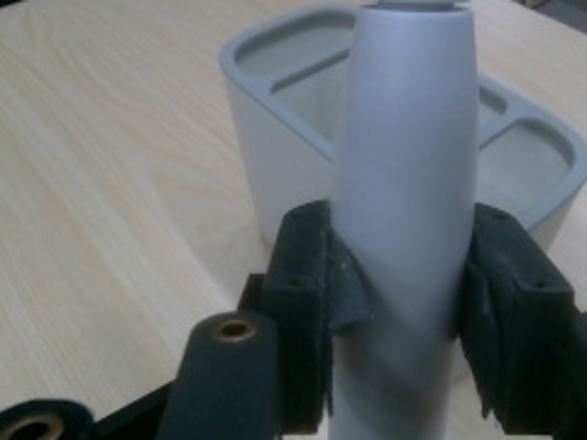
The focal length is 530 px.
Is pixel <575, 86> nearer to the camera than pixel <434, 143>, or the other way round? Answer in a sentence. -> Pixel <434, 143> is the nearer one.
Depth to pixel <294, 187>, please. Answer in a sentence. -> It's about 22.0 cm away.
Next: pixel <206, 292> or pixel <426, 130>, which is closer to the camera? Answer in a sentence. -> The closer one is pixel <426, 130>.
